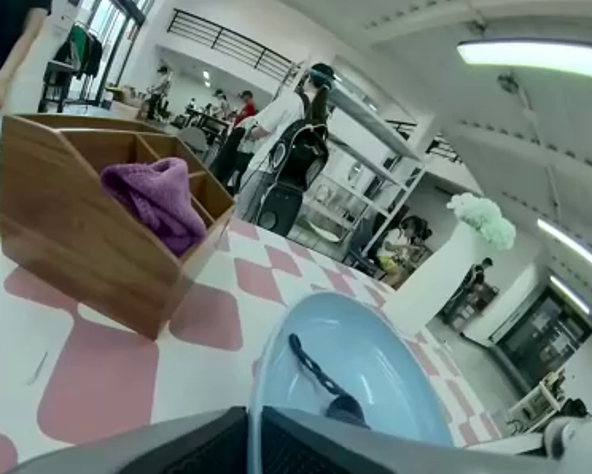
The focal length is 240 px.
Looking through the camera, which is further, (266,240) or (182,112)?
(182,112)

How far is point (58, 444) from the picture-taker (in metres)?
0.053

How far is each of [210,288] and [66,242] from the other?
149 millimetres

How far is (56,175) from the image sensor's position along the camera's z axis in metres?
0.104

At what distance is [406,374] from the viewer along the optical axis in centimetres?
19.9

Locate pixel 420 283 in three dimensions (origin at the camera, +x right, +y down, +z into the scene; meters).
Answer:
(0.250, 0.084, 0.458)

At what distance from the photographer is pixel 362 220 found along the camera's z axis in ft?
10.032

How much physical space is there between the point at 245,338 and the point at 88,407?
0.470ft

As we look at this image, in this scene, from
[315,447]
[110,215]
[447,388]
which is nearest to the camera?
[315,447]

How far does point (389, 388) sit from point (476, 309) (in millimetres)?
4665

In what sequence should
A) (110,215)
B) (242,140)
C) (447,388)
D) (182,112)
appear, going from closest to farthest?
(110,215) < (447,388) < (242,140) < (182,112)

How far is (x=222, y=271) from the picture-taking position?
0.286 meters

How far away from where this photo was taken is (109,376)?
0.338 ft

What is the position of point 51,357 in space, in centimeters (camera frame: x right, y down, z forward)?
(-14.7, 6.6, 8.7)

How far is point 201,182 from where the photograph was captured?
11.37 inches

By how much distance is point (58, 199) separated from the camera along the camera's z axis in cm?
10.8

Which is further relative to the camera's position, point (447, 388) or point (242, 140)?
point (242, 140)

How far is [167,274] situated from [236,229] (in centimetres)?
30.5

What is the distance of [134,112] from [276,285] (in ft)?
19.303

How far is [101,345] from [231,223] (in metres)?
0.345

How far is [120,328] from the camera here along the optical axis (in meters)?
0.137

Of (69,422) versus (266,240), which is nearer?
(69,422)

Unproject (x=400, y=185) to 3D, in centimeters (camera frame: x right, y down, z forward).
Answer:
(125.4, -64.5, 291.7)
